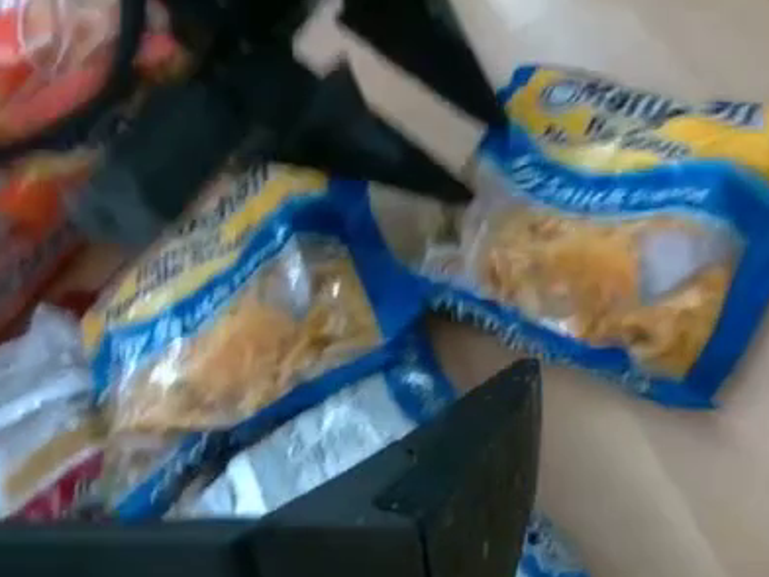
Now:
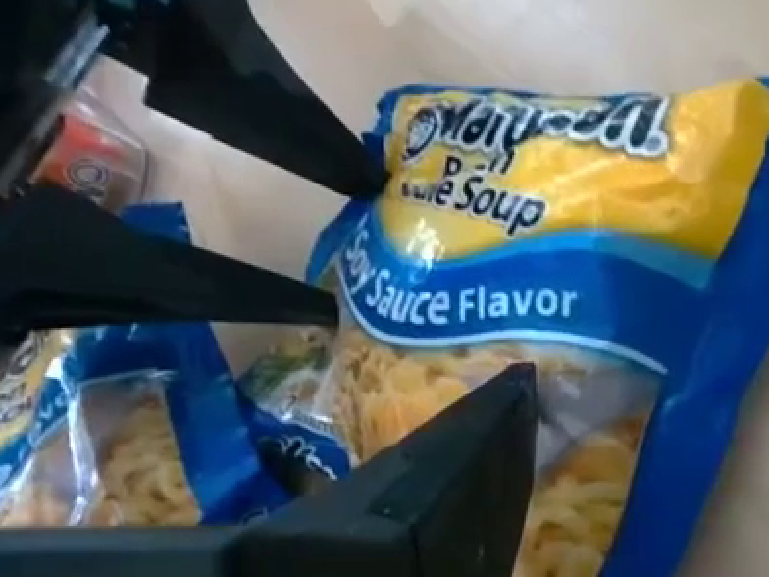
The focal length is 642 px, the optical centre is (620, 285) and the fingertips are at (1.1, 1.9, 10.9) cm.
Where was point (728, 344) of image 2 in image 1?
out of view
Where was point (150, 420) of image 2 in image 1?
[341, 267]
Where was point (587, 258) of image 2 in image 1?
[713, 177]
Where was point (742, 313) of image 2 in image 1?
out of view
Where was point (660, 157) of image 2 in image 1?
[759, 133]
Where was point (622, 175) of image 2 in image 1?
[737, 139]
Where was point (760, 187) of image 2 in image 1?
out of view
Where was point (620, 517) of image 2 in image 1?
[719, 313]
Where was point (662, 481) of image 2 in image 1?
[740, 300]
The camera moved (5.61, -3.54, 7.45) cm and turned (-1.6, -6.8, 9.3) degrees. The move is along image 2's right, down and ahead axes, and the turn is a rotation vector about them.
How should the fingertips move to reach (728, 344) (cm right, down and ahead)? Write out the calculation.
Same point in image 1: out of view, so can't triangulate
Depth ≈ 12.3 cm
Right of the camera = (x − centre x) × depth ÷ focal length = (728 − 620) × 12.3 ÷ 642 = 2.1 cm
Down from the camera = (y − centre y) × depth ÷ focal length = (344 − 285) × 12.3 ÷ 642 = 1.1 cm
Offset = (right, down, depth) − fingertips = (2.1, 1.1, 12.3) − (1.1, 1.9, 10.9) = (1.0, -0.8, 1.4) cm
Would closing now pinch that exact spot? no
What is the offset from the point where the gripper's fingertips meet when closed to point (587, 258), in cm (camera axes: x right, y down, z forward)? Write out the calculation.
Same point in image 1: (713, 177)
Lens distortion: small
Corrected for the turn = (713, 177) rotated by (1.6, 6.8, -9.3) degrees = (772, 135)
Parallax in x = 772 − 587 = 185 px
Pixels from centre = 772 − 620 = 152 px
Depth = (focal length × move right − pixels from centre × move ahead) ÷ parallax = (642 × 5.61 − 152 × 7.45) ÷ 185 = (3601.62 − 1132.4) ÷ 185 = 2469.22 ÷ 185 = 13.3 cm
Right of the camera = (x − centre x) × depth ÷ focal length = (587 − 620) × 13.3 ÷ 642 = -0.7 cm
Down from the camera = (y − centre y) × depth ÷ focal length = (258 − 285) × 13.3 ÷ 642 = -0.6 cm
Offset = (right, down, depth) − fingertips = (-0.7, -0.6, 13.3) − (1.1, 1.9, 10.9) = (-1.8, -2.5, 2.4) cm
Would closing now pinch that exact spot? no
